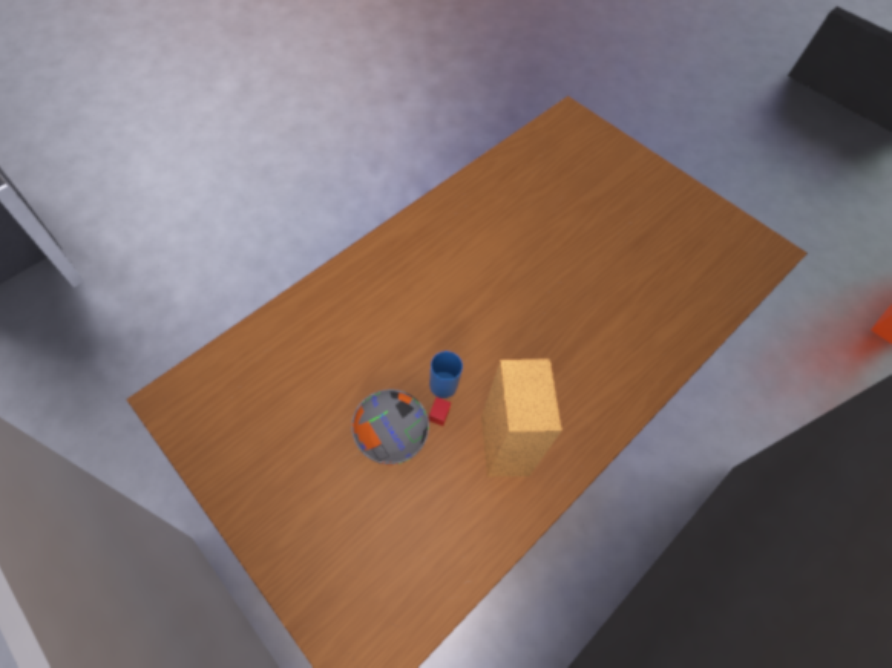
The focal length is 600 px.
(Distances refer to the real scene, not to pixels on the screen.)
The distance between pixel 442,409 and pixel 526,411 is 22.2 cm.
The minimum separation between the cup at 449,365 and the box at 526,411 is 5.7 cm.
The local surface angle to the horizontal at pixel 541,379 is 0 degrees.
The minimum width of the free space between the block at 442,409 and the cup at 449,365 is 1.1 cm.
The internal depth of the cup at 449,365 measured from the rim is 7.6 cm.
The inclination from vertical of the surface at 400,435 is 89 degrees.
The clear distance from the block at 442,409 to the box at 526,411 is 5.3 cm.
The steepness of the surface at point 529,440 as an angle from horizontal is 90 degrees.
